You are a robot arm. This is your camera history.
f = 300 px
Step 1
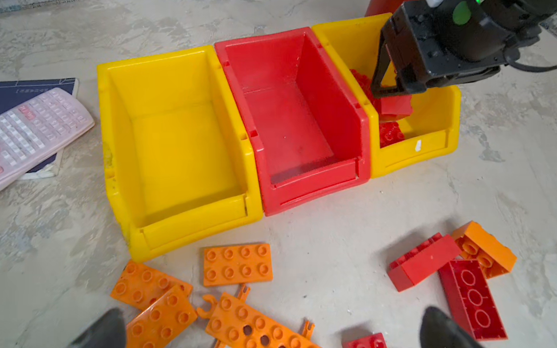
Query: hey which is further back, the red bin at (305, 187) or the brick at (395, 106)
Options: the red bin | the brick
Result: the brick
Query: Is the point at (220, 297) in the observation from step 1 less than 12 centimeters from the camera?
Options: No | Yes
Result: No
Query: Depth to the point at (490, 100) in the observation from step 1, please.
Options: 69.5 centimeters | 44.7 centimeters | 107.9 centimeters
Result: 44.7 centimeters
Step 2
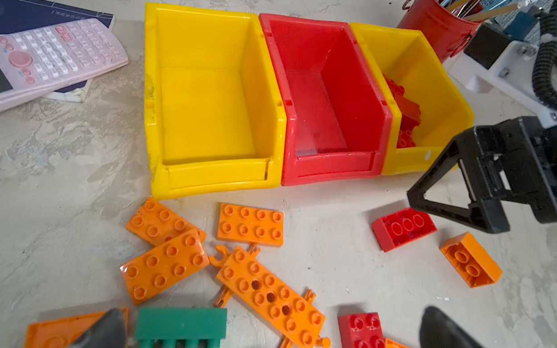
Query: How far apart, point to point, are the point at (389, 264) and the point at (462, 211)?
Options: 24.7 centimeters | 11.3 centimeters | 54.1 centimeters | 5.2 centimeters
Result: 11.3 centimeters
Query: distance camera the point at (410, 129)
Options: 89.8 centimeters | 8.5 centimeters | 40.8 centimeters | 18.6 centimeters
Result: 40.8 centimeters
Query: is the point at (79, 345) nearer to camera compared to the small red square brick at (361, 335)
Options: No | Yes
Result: Yes
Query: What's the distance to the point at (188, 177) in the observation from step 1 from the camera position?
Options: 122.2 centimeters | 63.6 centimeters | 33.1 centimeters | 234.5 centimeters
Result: 33.1 centimeters
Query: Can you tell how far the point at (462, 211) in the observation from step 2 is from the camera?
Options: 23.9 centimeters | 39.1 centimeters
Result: 23.9 centimeters
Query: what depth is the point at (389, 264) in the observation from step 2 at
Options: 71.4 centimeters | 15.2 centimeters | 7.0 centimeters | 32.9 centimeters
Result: 32.9 centimeters
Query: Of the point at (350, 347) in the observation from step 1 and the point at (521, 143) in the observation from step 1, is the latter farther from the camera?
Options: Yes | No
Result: Yes
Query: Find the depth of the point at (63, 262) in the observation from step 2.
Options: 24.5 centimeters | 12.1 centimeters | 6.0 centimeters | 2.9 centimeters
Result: 24.5 centimeters
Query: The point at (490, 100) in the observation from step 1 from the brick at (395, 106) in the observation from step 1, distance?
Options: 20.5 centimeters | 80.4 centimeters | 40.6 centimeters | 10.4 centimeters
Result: 20.5 centimeters
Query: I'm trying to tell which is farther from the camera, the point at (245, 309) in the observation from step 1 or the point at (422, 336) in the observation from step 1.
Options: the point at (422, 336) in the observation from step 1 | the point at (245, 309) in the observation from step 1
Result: the point at (245, 309) in the observation from step 1
